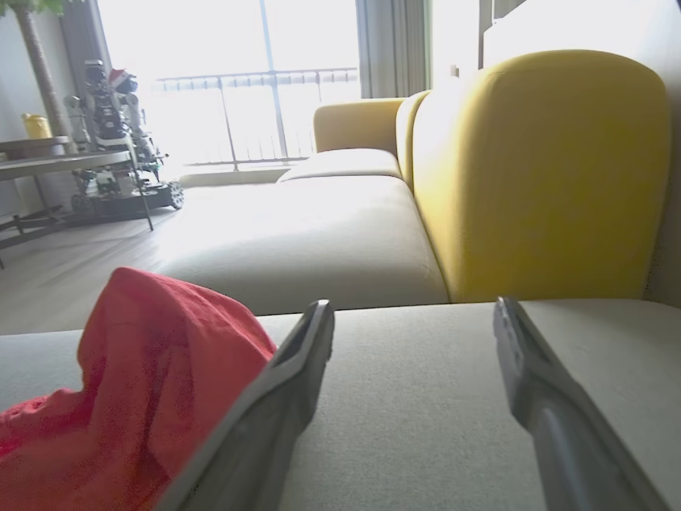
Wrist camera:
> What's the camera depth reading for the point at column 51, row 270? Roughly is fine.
approx. 7 ft
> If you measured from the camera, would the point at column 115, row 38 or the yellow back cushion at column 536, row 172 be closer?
the yellow back cushion at column 536, row 172
